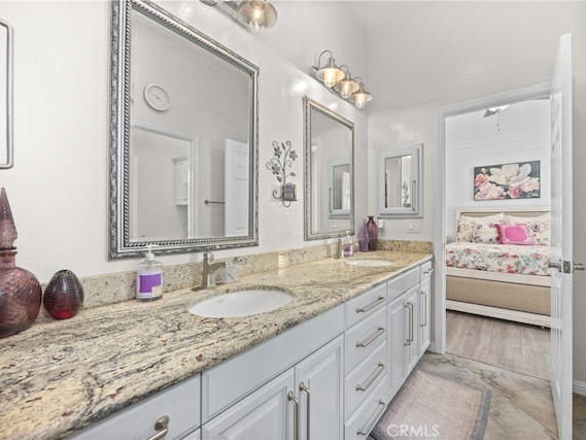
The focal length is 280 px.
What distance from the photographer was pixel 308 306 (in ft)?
3.18

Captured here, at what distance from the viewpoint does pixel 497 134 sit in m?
4.48

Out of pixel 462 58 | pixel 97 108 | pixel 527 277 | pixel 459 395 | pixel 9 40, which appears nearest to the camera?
pixel 9 40

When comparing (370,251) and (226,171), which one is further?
(370,251)

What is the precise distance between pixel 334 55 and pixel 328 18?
10.2 inches

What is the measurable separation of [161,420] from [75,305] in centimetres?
52

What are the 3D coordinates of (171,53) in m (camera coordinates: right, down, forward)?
(-0.52, -0.72, 1.24)

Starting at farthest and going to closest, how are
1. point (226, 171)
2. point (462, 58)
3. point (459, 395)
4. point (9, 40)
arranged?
point (462, 58), point (459, 395), point (226, 171), point (9, 40)

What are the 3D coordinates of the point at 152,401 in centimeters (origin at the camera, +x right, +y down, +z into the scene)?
(-27, 35, 55)

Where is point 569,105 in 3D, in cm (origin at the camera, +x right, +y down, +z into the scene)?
(130, -54, 127)

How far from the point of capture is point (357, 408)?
1255 mm

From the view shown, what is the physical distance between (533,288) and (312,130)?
2763 millimetres

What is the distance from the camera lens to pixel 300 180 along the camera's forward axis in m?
1.92

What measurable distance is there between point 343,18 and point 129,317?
2.67m

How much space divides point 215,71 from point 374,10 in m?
1.89

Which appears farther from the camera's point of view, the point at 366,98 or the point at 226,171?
the point at 366,98

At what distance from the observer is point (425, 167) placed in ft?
7.77

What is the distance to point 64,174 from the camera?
944 mm

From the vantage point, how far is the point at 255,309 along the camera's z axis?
123 cm

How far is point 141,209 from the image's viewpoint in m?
1.13

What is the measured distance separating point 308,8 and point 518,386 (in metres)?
2.98

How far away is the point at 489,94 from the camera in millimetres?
2108

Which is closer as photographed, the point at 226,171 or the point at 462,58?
the point at 226,171
